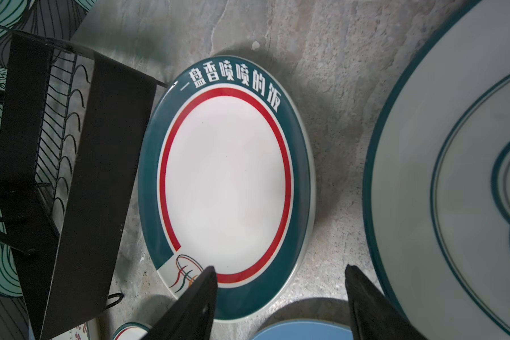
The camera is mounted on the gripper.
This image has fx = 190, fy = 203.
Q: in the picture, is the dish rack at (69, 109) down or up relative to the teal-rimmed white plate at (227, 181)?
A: Up
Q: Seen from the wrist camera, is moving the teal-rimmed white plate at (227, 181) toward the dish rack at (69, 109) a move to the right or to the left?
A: Left
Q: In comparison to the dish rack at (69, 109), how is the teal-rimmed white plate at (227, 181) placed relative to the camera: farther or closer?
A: Closer
